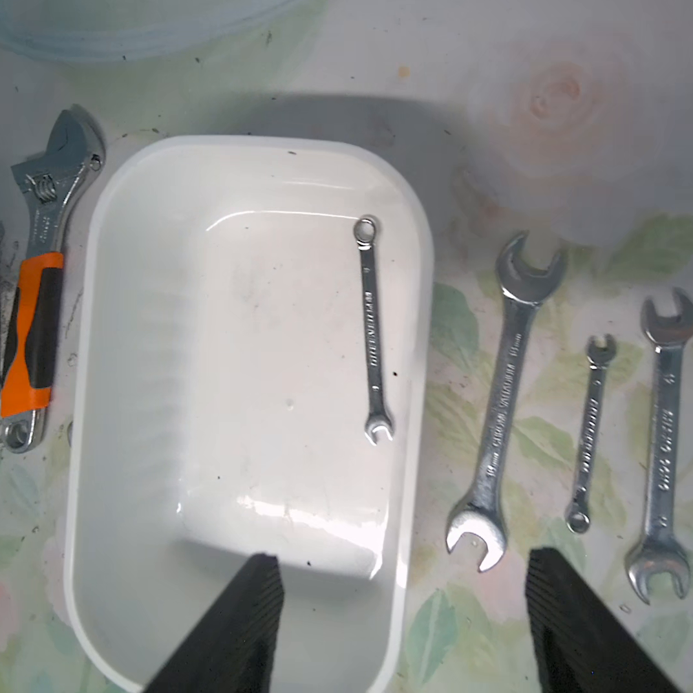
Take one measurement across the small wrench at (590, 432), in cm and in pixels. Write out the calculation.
Actual size ≈ 9.6 cm
Endpoints: (578, 533), (601, 347)
Size in the image = √((601 − 578)² + (533 − 347)²) = 187 px
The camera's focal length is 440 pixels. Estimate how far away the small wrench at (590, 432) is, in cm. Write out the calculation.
Distance = focal length × actual size / size in the image = 440 × 9.6 / 187 = 22.6 cm
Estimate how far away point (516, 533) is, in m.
0.244
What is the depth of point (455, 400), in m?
0.249
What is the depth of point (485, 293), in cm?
24.7
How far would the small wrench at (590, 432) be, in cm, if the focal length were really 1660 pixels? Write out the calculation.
Distance = focal length × actual size / size in the image = 1660 × 9.6 / 187 = 85.2 cm
